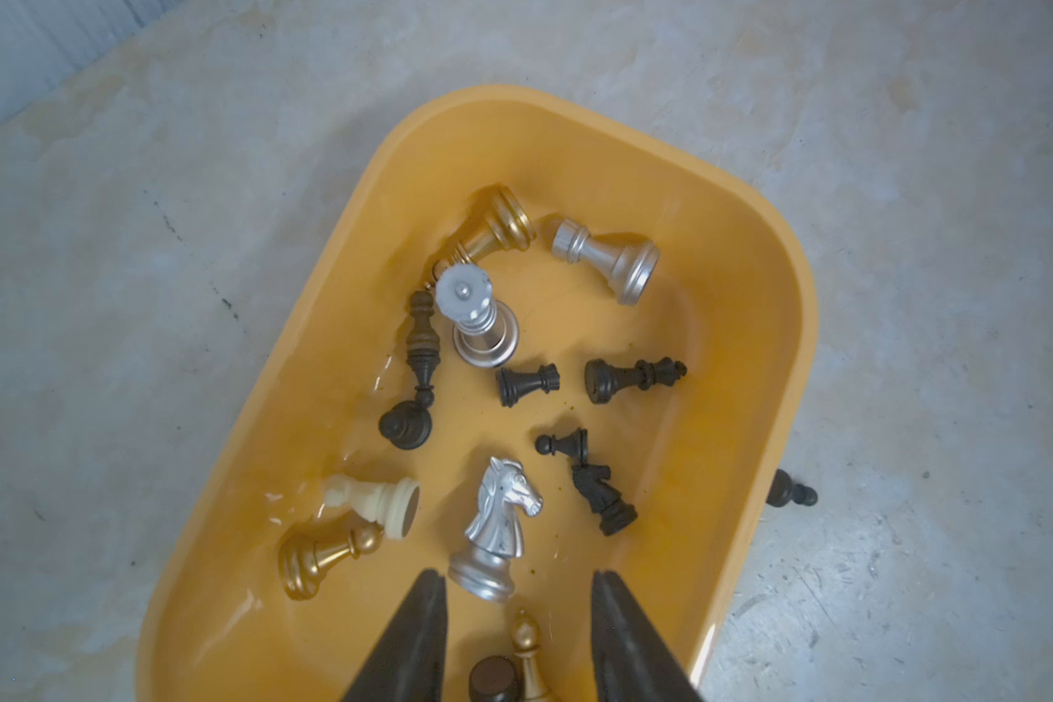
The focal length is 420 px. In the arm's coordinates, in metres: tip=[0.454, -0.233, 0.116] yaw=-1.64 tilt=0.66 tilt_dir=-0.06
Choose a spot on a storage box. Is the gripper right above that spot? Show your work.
Storage box: pixel (795, 313)
Spot straight below the gripper: (503, 506)
Offset right in the image ≈ 0.097 m
Offset up in the image ≈ 0.066 m
Image right, in the arm's axes = (cos(yaw), sin(yaw)) = (cos(-1.64), sin(-1.64)) = (-0.069, -0.998)
Image up, in the arm's axes = (-sin(yaw), cos(yaw)) = (0.998, -0.069)
Move = offset right · image right + offset up · image up = 0.097 · (-0.069, -0.998) + 0.066 · (0.998, -0.069) = (0.059, -0.101) m
New position = tip + move = (0.454, -0.233) + (0.059, -0.101) = (0.513, -0.334) m
Distance to move = √(0.059² + (-0.101)²) = 0.117 m
Lined up (within 0.02 m)? 0.117 ≥ 0.02, so no
